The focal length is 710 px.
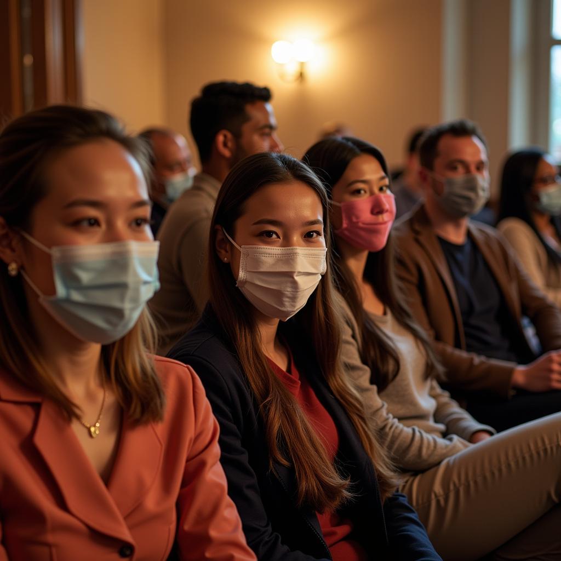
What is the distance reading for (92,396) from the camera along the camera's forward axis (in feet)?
3.90

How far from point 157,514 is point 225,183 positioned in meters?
0.74

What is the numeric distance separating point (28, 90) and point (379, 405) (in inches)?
130

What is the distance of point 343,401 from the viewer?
1.64 metres

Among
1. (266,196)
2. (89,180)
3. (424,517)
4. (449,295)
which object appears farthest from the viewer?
(449,295)

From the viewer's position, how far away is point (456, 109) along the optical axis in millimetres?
5793

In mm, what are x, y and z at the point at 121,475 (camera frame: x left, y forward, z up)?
(253, 1130, -311)

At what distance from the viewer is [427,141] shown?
296 cm

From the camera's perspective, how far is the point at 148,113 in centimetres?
603

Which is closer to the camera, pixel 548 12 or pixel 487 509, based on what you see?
pixel 487 509

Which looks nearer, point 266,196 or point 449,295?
point 266,196

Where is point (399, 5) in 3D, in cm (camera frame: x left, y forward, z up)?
(-93, 557, 217)

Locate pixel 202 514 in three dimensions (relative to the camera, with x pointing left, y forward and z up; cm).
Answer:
(13, 121, -40)

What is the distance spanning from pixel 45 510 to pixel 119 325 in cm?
30

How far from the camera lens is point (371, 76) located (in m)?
5.77

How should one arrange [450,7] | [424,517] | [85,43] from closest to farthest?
[424,517]
[85,43]
[450,7]

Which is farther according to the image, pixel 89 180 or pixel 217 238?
pixel 217 238

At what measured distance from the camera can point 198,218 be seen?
7.87 feet

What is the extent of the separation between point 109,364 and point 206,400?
0.19 metres

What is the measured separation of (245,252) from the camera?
1.53m

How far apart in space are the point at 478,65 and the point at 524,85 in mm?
477

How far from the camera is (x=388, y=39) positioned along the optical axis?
5.66 m

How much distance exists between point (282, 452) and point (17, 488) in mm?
566
